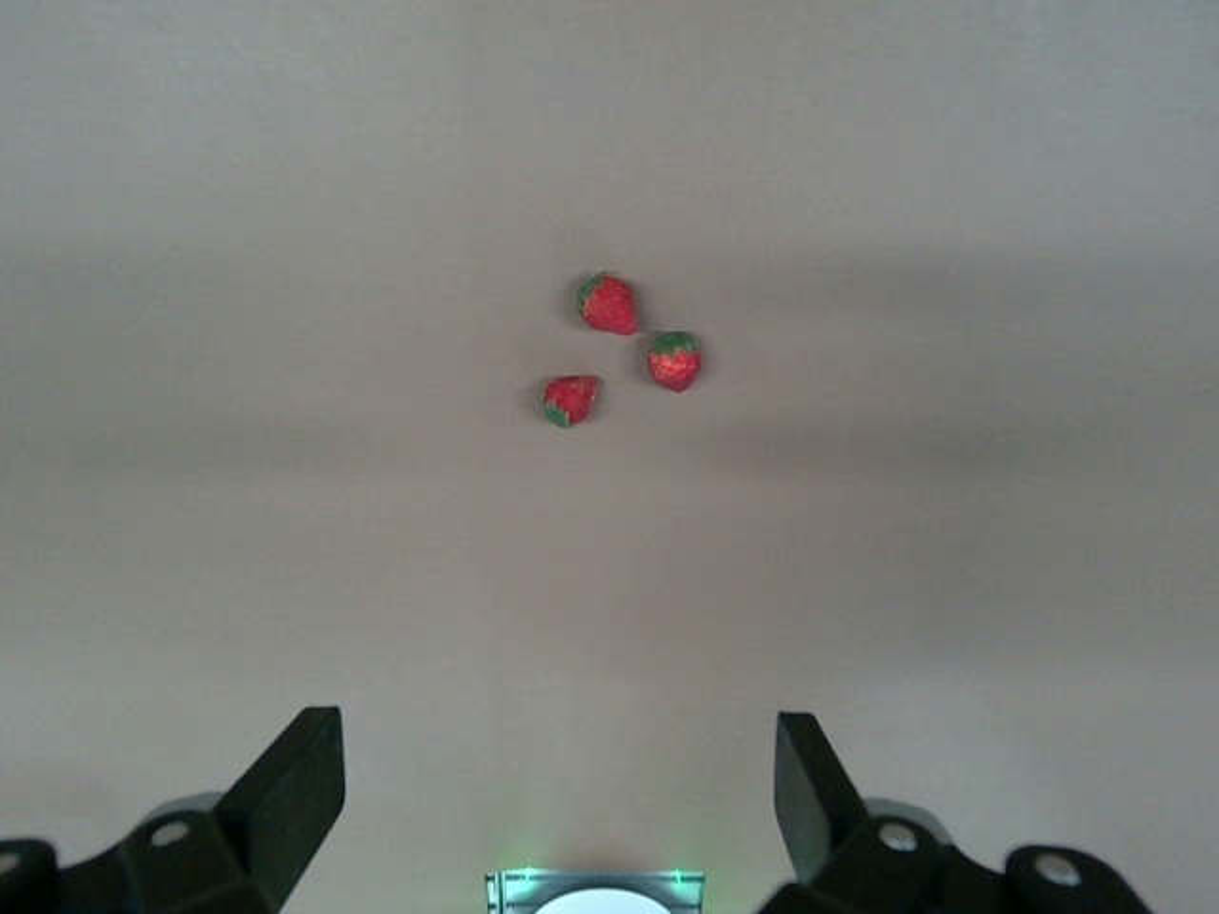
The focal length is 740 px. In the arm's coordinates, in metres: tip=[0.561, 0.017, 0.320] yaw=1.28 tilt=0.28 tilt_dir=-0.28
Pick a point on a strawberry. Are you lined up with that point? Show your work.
Strawberry: pixel (606, 299)
Where the gripper would land: (589, 357)
Gap right in the picture ≈ 0.012 m
Gap up in the picture ≈ 0.041 m
Picture right, in the arm's axes = (cos(yaw), sin(yaw)) = (cos(1.28), sin(1.28)) = (0.287, 0.958)
Picture up, in the arm's axes = (-sin(yaw), cos(yaw)) = (-0.958, 0.287)
Move = gap right · picture right + gap up · picture up = 0.012 · (0.287, 0.958) + 0.041 · (-0.958, 0.287) = (-0.036, 0.023) m
Target = tip + move = (0.561, 0.017) + (-0.036, 0.023) = (0.525, 0.040) m
Length of the move = √((-0.036)² + 0.023²) = 0.043 m
Lined up (within 0.02 m)? 0.043 ≥ 0.02, so no
